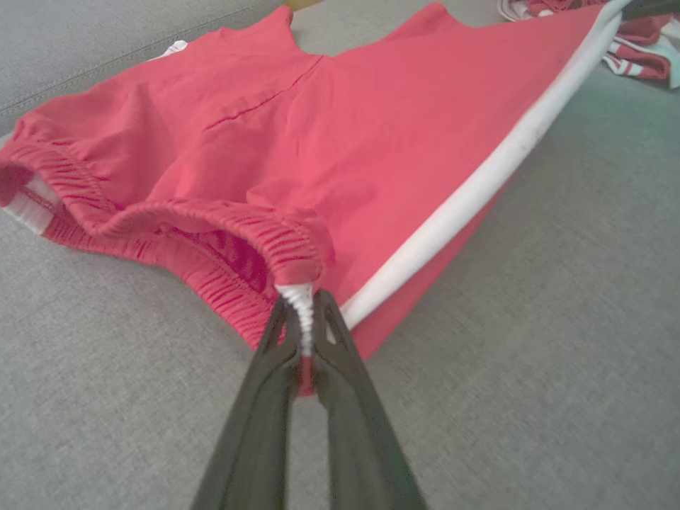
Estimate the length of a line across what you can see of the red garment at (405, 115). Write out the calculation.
True span: about 29.1 cm
Edges: (87, 250), (579, 42)
Apparent span = sqrt((579 - 87)^2 + (250 - 42)^2) = 534 px
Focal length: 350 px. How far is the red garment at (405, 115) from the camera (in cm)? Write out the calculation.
Depth = focal length * true span / apparent span = 350 * 29.1 / 534 = 19.1 cm
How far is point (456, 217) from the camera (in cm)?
12.0
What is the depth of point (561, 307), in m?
0.164
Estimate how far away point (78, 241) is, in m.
0.179
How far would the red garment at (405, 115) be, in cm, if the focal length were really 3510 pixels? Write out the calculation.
Depth = focal length * true span / apparent span = 3510 * 29.1 / 534 = 191.3 cm
